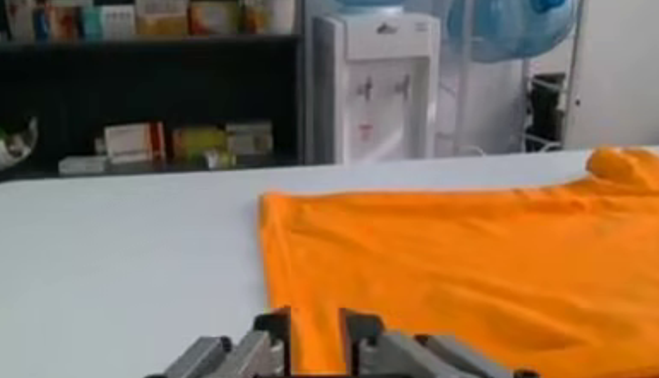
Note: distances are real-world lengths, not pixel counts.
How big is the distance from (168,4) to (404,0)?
0.684m

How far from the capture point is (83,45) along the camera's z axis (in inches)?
59.97

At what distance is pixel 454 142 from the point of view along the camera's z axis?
1783 mm

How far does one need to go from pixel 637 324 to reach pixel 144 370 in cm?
28.3

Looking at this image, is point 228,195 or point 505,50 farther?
point 505,50

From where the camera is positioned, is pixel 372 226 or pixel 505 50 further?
pixel 505 50

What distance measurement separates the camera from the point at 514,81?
1.988 m

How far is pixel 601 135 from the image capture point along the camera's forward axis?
217.1 cm

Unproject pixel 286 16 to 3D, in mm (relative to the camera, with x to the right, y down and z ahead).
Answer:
(-120, -476, 1547)

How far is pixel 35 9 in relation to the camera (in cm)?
159.0

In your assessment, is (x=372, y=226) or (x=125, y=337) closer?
(x=125, y=337)

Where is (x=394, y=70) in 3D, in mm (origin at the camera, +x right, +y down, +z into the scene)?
(174, -321, 1547)

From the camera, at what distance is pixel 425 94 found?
1581mm

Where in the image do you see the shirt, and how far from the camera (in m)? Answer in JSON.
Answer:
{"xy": [548, 272], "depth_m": 0.396}

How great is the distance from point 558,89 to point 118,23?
4.464 feet

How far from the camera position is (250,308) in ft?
1.163

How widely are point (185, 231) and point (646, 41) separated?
2.113 m

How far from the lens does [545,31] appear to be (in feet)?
4.967
